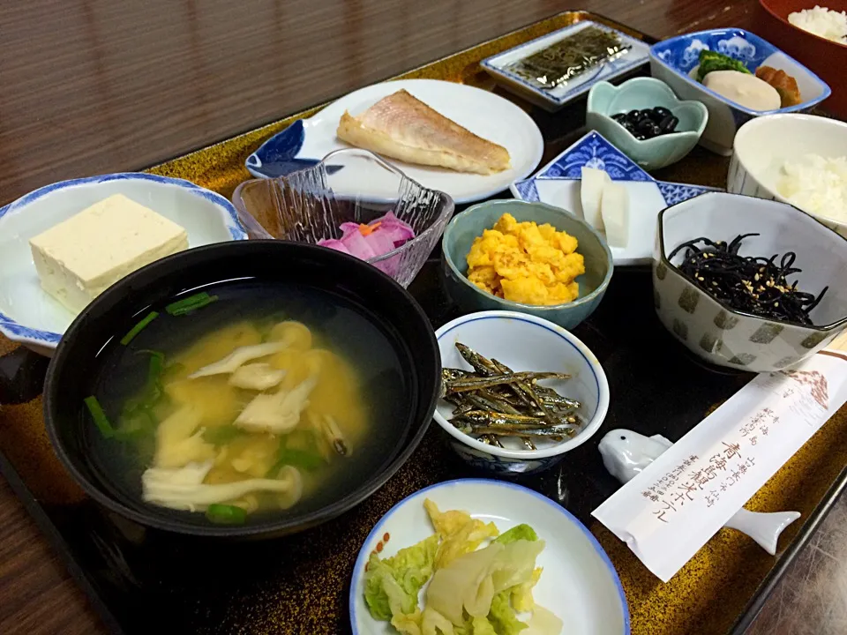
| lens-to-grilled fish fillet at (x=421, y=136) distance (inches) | 21.3 |
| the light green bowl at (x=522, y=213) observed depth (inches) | 19.0 |
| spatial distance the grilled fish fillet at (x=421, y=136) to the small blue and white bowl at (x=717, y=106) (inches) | 7.6 |
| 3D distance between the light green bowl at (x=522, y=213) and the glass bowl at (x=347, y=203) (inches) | 3.8 |
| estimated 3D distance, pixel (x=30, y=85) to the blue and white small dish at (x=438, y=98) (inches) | 10.4 |
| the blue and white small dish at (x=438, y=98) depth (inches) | 23.5 |
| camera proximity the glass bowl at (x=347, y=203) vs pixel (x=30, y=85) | glass bowl at (x=347, y=203) |
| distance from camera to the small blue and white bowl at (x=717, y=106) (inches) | 22.1 |
